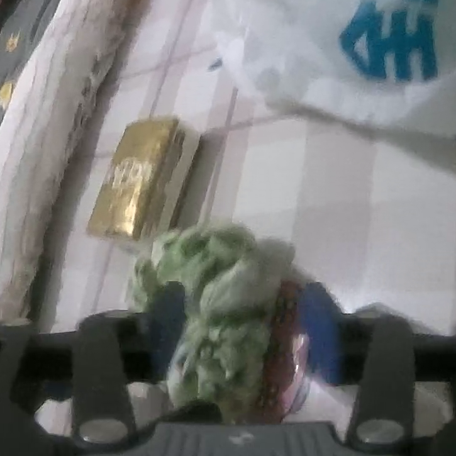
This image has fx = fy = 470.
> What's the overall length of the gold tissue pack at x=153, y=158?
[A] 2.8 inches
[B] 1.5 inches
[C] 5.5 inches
A
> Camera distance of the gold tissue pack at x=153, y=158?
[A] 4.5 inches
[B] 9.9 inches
B
